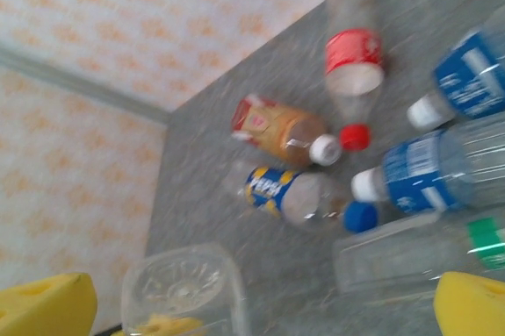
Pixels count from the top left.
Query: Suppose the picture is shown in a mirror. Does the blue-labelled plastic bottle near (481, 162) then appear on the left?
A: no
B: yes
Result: B
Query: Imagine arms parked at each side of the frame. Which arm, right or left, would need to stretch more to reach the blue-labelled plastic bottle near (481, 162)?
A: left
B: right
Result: A
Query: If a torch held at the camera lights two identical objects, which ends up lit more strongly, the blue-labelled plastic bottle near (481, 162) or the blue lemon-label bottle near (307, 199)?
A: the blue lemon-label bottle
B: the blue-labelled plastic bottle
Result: B
